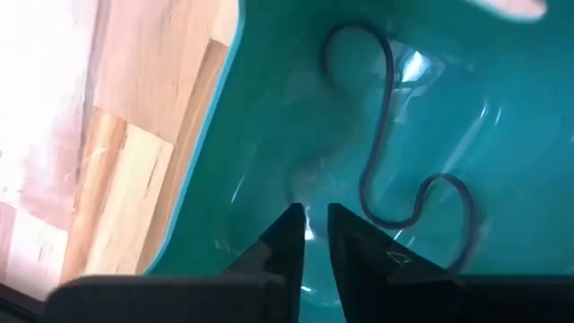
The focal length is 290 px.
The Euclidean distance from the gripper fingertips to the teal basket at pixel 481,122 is 7.5 cm.
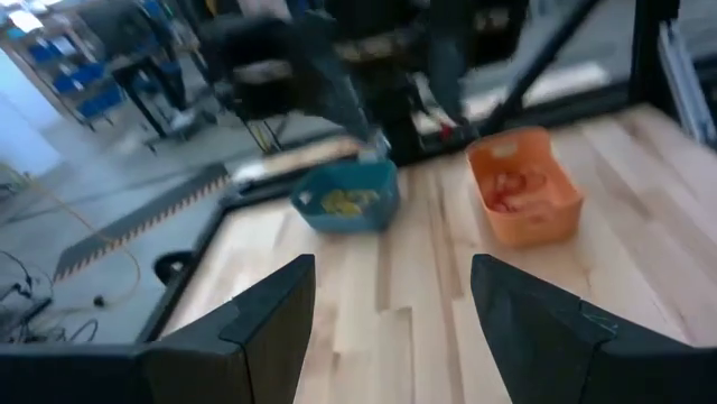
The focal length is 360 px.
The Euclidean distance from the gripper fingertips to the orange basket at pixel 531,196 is 40.8 cm.
